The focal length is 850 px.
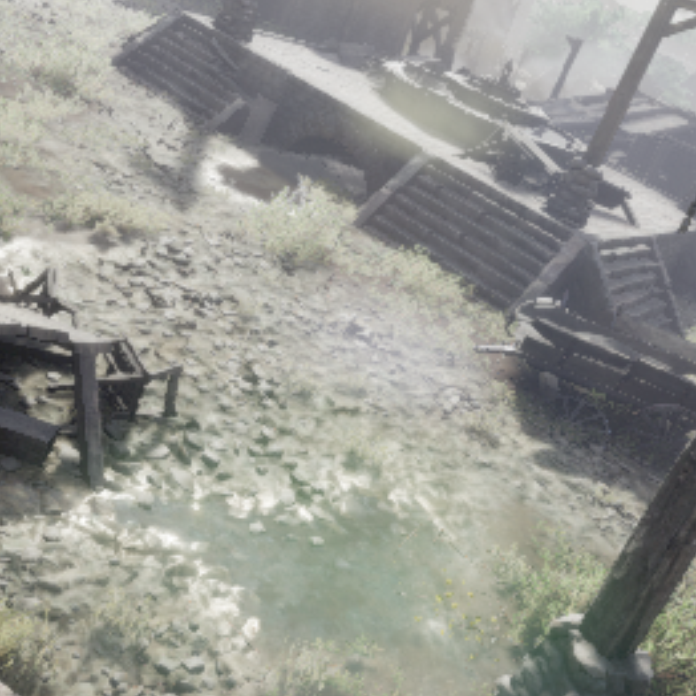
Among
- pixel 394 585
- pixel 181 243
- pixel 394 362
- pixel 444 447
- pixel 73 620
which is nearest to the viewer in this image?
pixel 73 620

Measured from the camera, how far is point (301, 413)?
9650 millimetres

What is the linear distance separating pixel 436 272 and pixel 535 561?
7290 millimetres

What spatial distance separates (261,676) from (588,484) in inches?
218

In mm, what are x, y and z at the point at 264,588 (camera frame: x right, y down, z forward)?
(-635, 1843, 7202)

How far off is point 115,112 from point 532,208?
8.38m

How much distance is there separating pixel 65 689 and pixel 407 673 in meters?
2.53

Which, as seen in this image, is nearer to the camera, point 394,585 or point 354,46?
point 394,585

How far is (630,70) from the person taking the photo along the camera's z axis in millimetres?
14936

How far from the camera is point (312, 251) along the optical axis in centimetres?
1345

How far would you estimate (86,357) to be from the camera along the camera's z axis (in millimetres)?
7679

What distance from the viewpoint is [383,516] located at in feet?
28.2

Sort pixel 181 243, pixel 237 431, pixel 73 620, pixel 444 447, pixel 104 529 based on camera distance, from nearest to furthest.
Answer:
1. pixel 73 620
2. pixel 104 529
3. pixel 237 431
4. pixel 444 447
5. pixel 181 243

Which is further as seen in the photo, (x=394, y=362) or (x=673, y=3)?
(x=673, y=3)

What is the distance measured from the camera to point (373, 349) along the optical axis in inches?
462

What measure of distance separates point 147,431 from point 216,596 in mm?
2000

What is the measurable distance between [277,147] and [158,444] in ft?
39.5

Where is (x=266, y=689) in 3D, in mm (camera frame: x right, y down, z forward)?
(-532, 2302, 6399)

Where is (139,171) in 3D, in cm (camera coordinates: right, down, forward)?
(-344, -301, 1413)

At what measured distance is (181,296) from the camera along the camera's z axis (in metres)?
10.9

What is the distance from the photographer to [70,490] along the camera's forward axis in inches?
289

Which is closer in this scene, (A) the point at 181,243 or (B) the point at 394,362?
(B) the point at 394,362

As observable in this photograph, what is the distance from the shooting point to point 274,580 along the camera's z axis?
7319 mm
